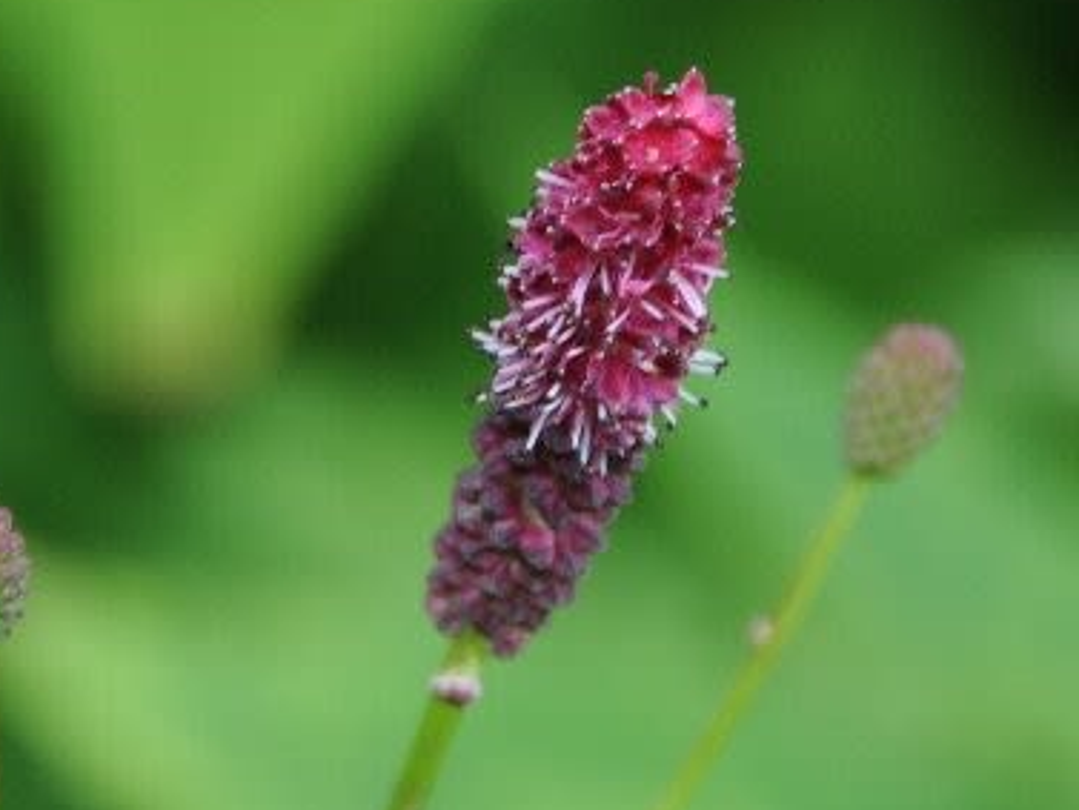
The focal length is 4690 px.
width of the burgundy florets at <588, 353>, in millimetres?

9 mm.

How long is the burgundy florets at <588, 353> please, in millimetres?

24 mm.

